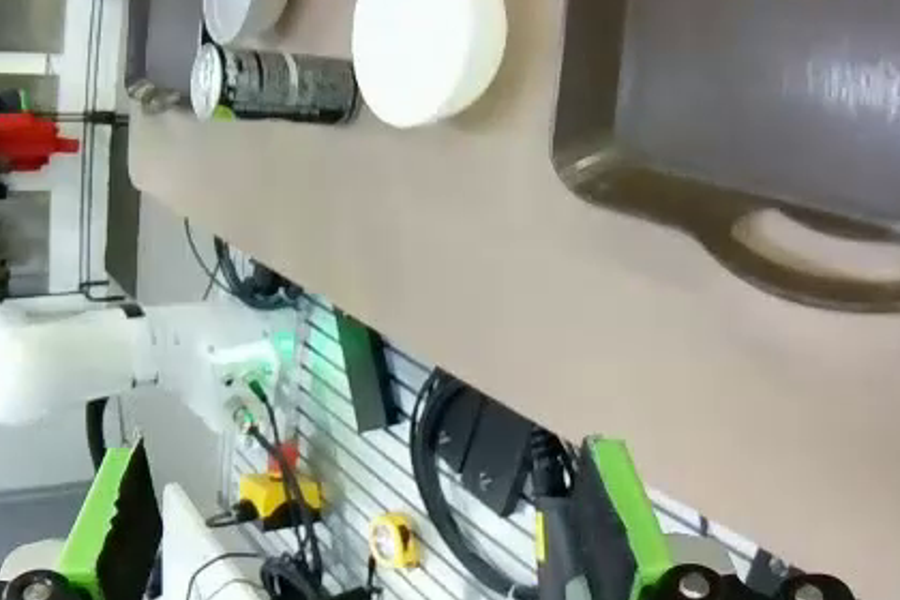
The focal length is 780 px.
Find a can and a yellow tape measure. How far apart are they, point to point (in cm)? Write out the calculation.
Can: pixel (236, 84), depth ≈ 50.1 cm
Yellow tape measure: pixel (393, 541), depth ≈ 76.9 cm
Offset in the image plane ≈ 43.1 cm
Depth offset = 76.9 - 50.1 = 26.8 cm
Straight-line distance = √(offset in the image plane² + depth offset²) = √(43.1² + 26.8²) = 50.8 cm
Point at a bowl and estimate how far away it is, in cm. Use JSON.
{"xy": [431, 26], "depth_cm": 40.7}
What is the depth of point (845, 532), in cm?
26.3
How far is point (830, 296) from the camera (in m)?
0.242
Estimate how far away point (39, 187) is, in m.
3.946
